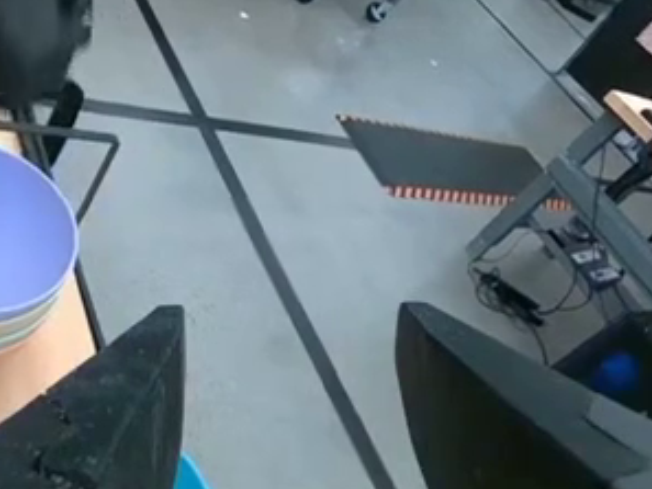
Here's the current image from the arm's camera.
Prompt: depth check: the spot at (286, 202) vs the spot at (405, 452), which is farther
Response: The spot at (286, 202).

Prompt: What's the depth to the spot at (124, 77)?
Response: Roughly 251 cm.

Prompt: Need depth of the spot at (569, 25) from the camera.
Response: Roughly 655 cm.

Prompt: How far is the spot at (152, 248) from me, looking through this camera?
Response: Roughly 202 cm.

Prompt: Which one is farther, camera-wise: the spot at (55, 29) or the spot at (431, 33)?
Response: The spot at (431, 33).

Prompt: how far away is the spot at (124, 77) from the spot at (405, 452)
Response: Roughly 159 cm.

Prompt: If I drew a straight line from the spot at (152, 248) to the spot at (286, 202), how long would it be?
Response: Roughly 66 cm.

